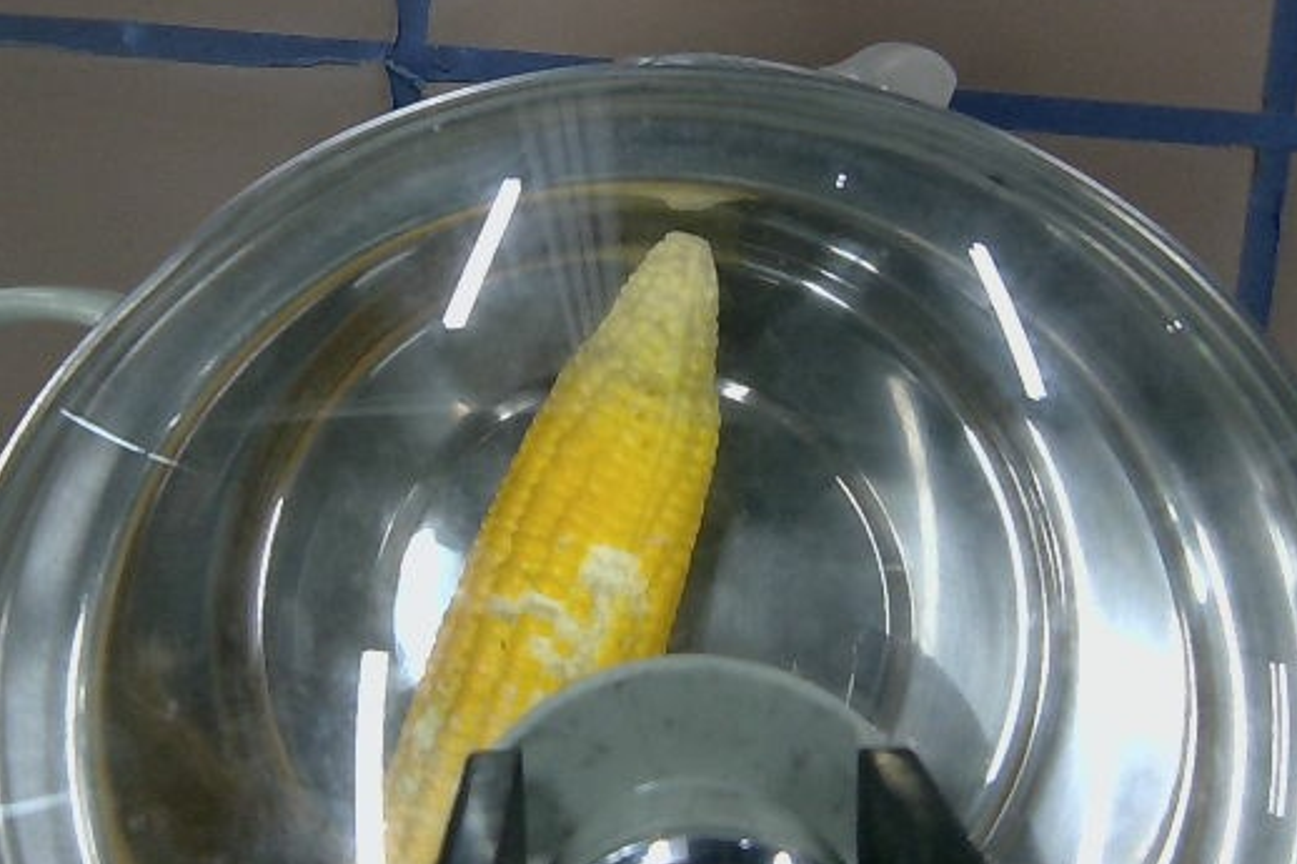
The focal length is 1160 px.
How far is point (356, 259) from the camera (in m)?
0.21
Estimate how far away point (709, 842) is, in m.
0.14
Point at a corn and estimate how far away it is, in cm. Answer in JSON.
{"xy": [574, 544], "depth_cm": 23.8}
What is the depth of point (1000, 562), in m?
0.28
